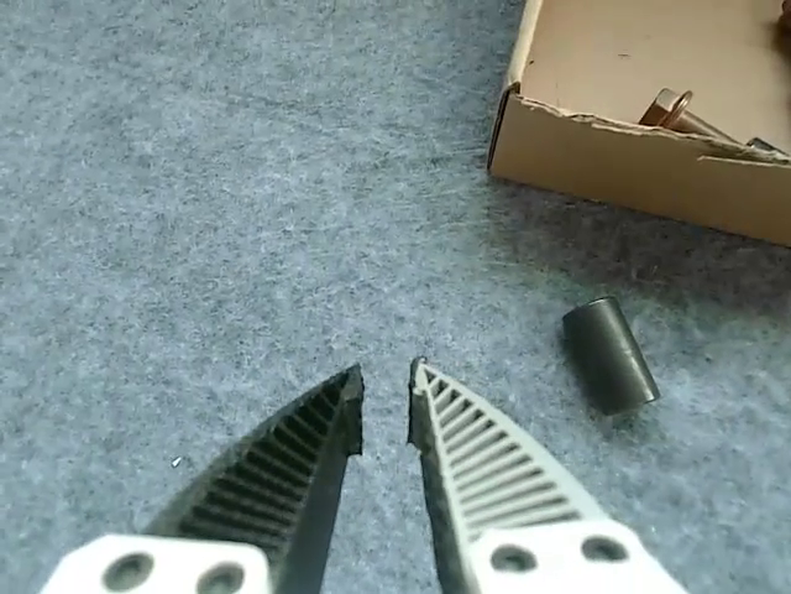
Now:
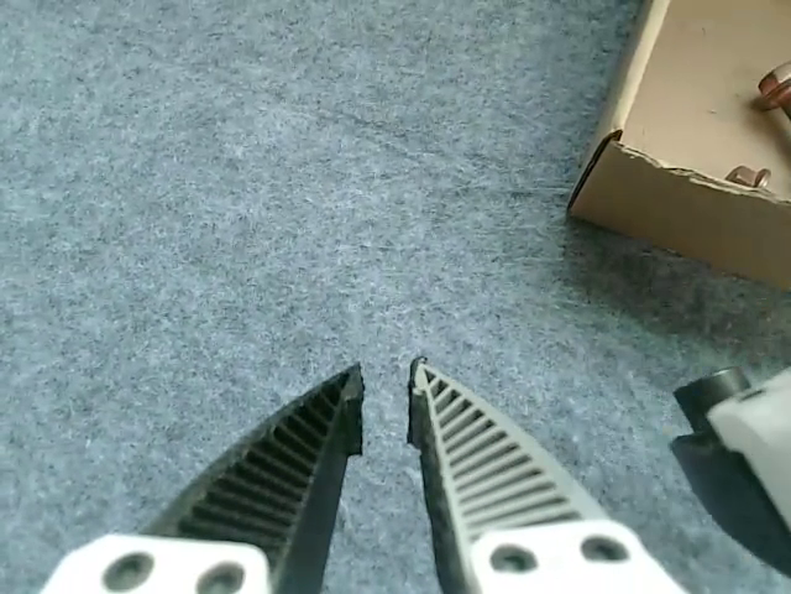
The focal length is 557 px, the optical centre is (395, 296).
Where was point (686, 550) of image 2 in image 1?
[630, 493]
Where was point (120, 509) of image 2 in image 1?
[64, 526]
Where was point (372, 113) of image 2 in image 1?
[282, 92]
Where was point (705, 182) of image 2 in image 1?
[606, 126]
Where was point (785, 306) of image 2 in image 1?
[708, 242]
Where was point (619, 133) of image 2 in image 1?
[517, 85]
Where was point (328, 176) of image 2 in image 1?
[243, 163]
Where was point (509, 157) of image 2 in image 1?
[426, 123]
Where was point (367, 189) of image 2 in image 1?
[285, 172]
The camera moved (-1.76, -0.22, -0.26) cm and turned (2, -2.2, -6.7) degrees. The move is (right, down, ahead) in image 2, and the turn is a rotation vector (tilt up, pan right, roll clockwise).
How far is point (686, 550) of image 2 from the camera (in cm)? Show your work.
Match in image 1: (630, 493)
Lens distortion: small
Without the rotation = (630, 493) rotated by (-2, 2.2, 6.7) degrees = (632, 547)
Shift in x = 632 - 686 = -54 px
Pixels from centre = 632 - 395 = 237 px
Depth = (focal length * move right - pixels from centre * move ahead) / shift = (557 * (-1.76) - 237 * (-0.26)) / (-54) = (-980.32 - (-61.62)) / (-54) = -918.7 / (-54) = 17.0 cm
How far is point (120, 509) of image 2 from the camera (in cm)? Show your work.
Match in image 1: (64, 526)
Lens distortion: small
Without the rotation = (64, 526) rotated by (-2, 2.2, 6.7) degrees = (63, 505)
Shift in x = 63 - 120 = -57 px
Pixels from centre = 63 - 395 = -332 px
Depth = (focal length * move right - pixels from centre * move ahead) / shift = (557 * (-1.76) - (-332) * (-0.26)) / (-57) = (-980.32 - 86.32) / (-57) = -1066.64 / (-57) = 18.7 cm
